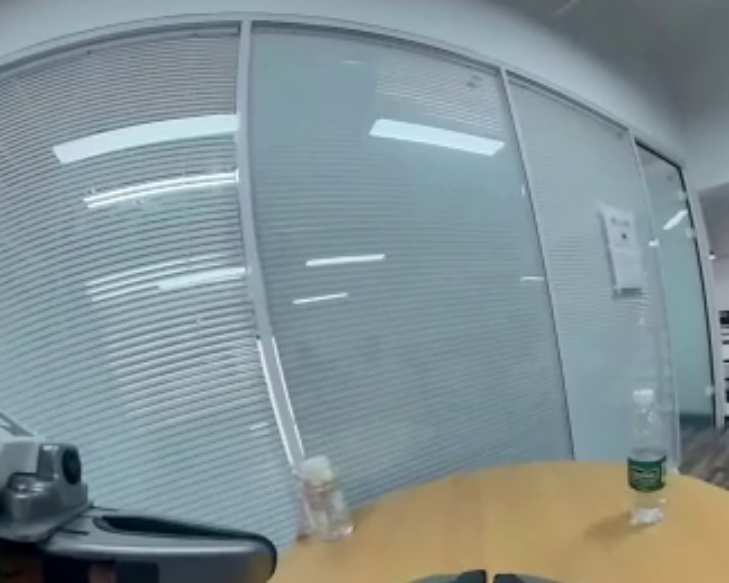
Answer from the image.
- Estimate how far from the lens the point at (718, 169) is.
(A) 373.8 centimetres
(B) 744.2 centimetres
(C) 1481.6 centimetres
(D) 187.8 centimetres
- (D) 187.8 centimetres
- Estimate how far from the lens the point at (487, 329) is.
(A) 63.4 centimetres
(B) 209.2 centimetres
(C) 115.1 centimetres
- (C) 115.1 centimetres
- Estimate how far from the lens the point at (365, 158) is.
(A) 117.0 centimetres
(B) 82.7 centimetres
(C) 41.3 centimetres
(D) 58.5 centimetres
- (A) 117.0 centimetres
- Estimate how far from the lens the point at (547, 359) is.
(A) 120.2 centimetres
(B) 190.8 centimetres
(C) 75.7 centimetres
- (A) 120.2 centimetres
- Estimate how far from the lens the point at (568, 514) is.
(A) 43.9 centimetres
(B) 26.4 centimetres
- (A) 43.9 centimetres
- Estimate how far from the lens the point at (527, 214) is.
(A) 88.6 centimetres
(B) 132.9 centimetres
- (B) 132.9 centimetres
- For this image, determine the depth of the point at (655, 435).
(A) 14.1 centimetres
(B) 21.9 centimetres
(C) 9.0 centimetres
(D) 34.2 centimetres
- (D) 34.2 centimetres
